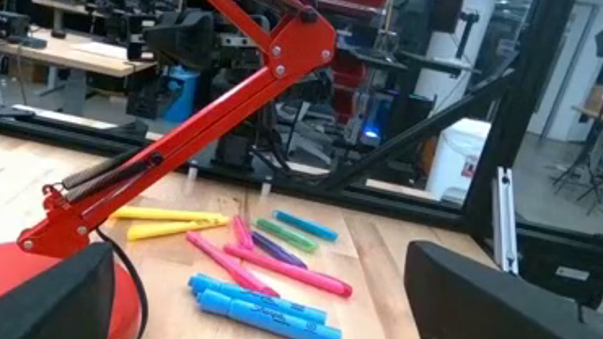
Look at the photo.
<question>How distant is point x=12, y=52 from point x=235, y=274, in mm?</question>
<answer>approximately 1693 millimetres</answer>
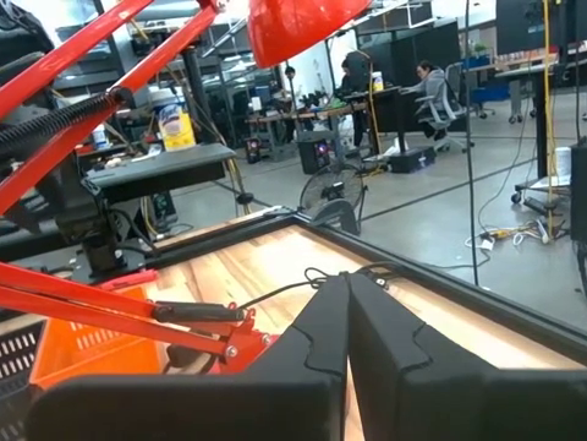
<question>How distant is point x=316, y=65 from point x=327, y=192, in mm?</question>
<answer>approximately 2927 millimetres</answer>
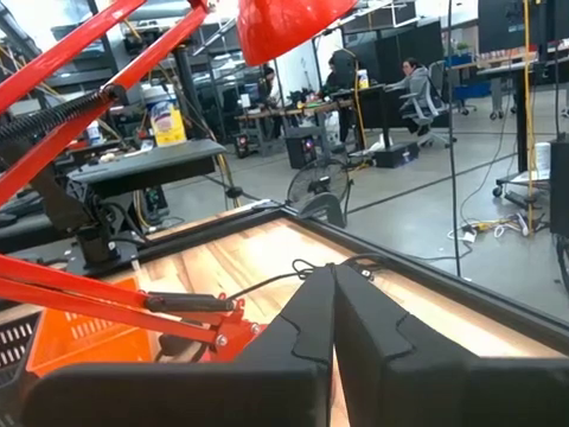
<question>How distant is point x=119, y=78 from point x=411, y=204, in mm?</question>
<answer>approximately 3231 millimetres</answer>
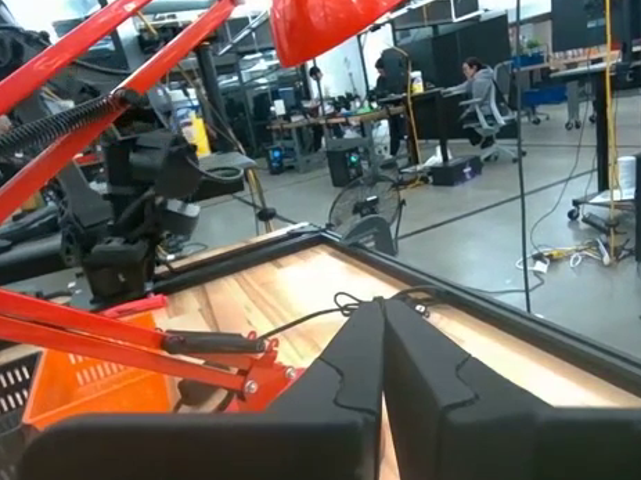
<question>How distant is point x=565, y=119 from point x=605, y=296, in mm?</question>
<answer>approximately 4818 millimetres</answer>
